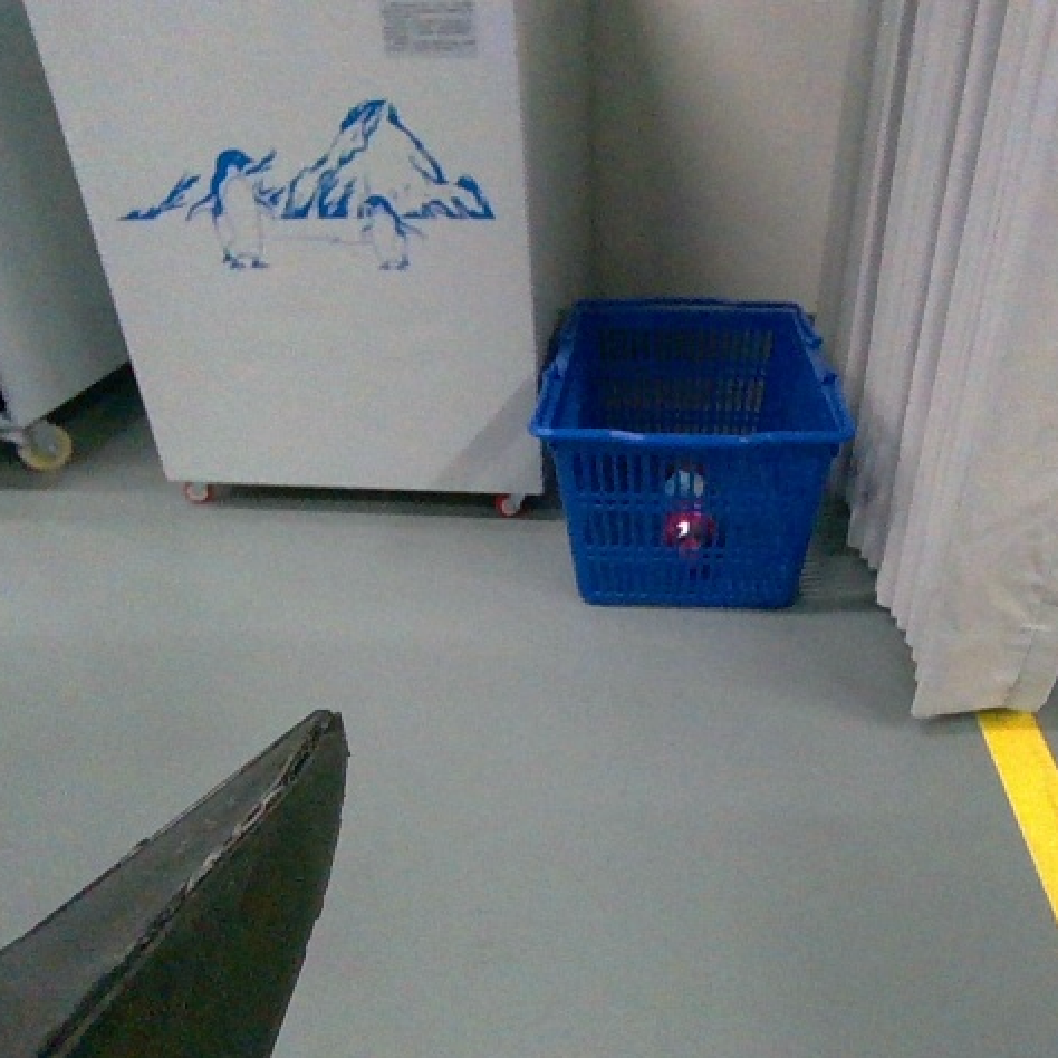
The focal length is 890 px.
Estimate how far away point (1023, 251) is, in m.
0.63
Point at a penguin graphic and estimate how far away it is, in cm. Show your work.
Location: (237, 206)
Opposite edges: (226, 264), (233, 150)
Span in the image = sqrt((233 - 226)**2 + (264 - 150)**2) = 114 px
True span ~ 12.0 cm
Distance = focal length * true span / span in the image = 890 * 12.0 / 114 = 93.7 cm
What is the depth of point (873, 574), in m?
1.09
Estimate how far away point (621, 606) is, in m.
1.03
